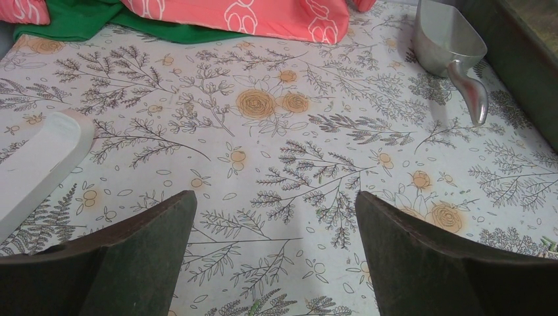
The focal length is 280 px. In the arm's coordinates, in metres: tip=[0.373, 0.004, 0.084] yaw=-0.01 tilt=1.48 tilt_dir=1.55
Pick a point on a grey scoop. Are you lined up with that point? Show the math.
Grey scoop: pixel (444, 29)
Spot straight below the gripper: (263, 242)
Error right in the picture ≈ 0.226 m
Error up in the picture ≈ 0.282 m
Picture right, in the arm's axes = (cos(yaw), sin(yaw)) = (cos(-0.01), sin(-0.01)) = (1.000, -0.010)
Picture up, in the arm's axes = (-sin(yaw), cos(yaw)) = (0.010, 1.000)
Move = error right × picture right + error up × picture up = 0.226 × (1.000, -0.010) + 0.282 × (0.010, 1.000) = (0.229, 0.280) m
Goal = tip + move = (0.373, 0.004) + (0.229, 0.280) = (0.602, 0.284) m
Distance to move = √(0.229² + 0.280²) = 0.362 m
Lined up (within 0.02 m)? 0.362 ≥ 0.02, so no
